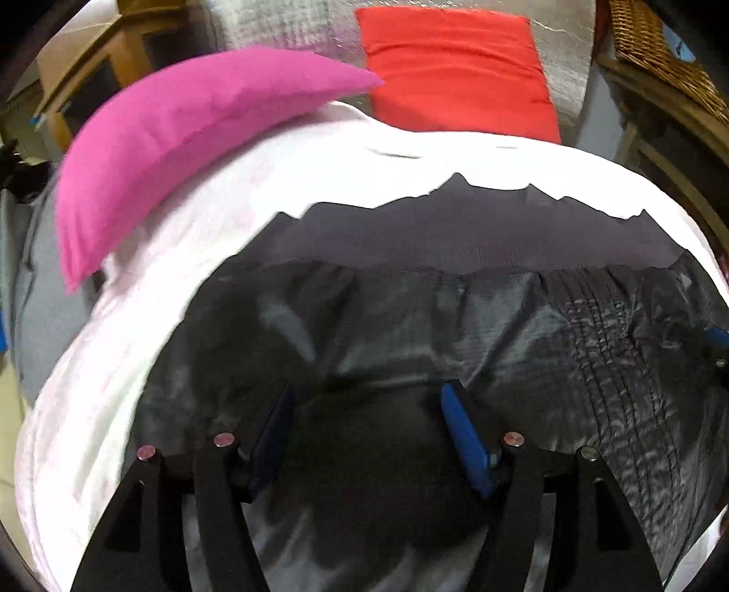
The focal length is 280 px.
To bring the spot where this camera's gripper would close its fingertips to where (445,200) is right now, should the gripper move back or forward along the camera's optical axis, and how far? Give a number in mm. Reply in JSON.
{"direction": "forward", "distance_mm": 89}

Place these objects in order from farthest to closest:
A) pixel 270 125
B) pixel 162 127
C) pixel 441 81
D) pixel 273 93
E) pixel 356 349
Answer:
pixel 441 81
pixel 270 125
pixel 273 93
pixel 162 127
pixel 356 349

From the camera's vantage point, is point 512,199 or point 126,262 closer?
point 512,199

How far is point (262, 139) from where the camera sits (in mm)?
248

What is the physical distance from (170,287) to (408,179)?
0.283m

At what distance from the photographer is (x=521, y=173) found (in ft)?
0.895

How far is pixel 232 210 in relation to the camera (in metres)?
0.249

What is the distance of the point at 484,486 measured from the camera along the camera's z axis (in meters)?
0.063

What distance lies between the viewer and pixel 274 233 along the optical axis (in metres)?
0.224

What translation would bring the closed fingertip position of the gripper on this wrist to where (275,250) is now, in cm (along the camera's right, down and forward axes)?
(-6.9, -8.2, 7.7)

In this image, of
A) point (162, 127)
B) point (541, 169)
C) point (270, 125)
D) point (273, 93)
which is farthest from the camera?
point (541, 169)

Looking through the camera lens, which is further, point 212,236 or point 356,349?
point 212,236

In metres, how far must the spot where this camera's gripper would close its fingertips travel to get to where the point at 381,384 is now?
0.015

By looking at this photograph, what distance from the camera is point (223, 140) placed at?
0.200 meters

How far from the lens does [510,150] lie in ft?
0.992

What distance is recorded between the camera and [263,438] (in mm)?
76

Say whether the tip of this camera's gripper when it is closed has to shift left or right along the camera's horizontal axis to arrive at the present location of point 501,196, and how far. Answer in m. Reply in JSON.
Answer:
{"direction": "right", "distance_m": 0.124}

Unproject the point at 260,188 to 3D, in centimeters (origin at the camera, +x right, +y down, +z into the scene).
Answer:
(-10.5, -12.3, 24.9)

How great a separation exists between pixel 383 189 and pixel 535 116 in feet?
1.262

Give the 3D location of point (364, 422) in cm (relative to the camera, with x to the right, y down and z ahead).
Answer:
(0.0, 4.6, 10.8)

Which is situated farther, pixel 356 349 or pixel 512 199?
pixel 512 199

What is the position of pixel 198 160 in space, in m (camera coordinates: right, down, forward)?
(-0.158, -0.143, 0.203)

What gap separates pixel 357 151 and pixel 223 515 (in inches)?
12.83

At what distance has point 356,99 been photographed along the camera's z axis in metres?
0.417

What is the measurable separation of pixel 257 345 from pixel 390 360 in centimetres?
6.5

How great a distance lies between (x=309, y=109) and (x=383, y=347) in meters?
0.250

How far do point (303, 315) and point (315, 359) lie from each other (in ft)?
0.075
